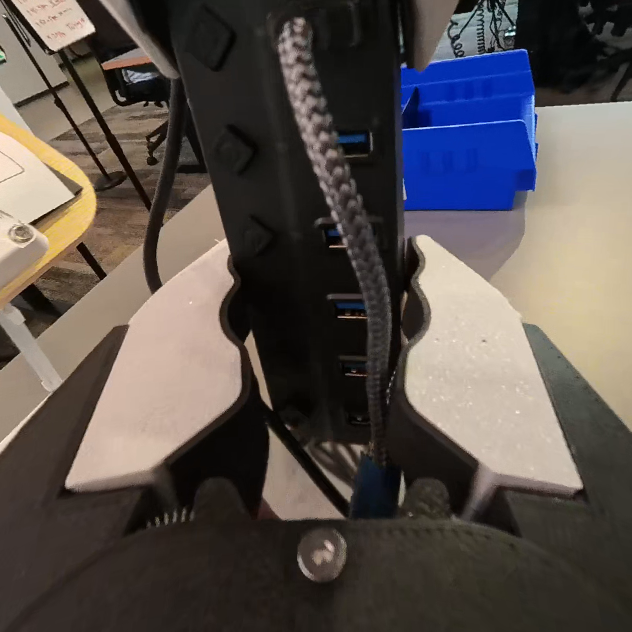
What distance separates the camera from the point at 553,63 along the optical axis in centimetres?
216.5

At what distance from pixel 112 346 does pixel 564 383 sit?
0.090m

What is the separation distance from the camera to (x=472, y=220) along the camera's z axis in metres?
0.420

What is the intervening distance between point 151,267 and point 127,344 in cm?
5.1

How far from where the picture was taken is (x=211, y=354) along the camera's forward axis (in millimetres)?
84

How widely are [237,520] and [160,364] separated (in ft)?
0.117

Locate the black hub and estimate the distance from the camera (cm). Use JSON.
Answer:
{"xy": [271, 160], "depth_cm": 8.9}

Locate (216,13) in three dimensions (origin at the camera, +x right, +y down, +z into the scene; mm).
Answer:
(-20, -60, 73)

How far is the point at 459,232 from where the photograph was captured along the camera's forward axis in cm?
41.2

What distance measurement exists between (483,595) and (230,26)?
99 millimetres

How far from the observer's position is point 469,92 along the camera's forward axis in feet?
1.648

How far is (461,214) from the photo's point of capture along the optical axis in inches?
17.02

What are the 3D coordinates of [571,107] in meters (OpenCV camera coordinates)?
(0.365, -0.302, 0.536)

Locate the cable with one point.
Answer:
(336, 179)

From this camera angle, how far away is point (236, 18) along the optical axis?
0.073m

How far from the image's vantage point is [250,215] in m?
0.099
